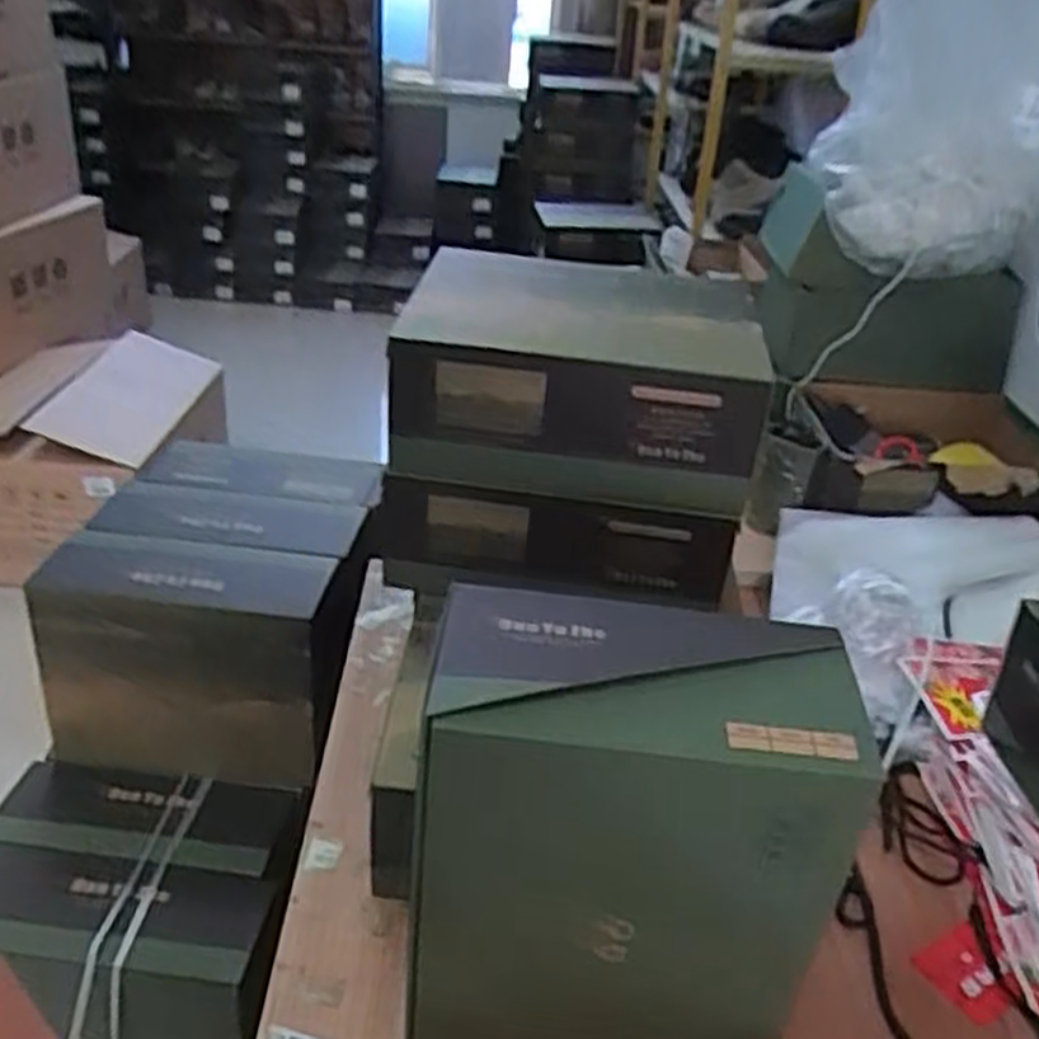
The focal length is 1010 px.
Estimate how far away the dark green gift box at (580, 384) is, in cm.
97.7
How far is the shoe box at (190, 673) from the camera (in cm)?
121.5
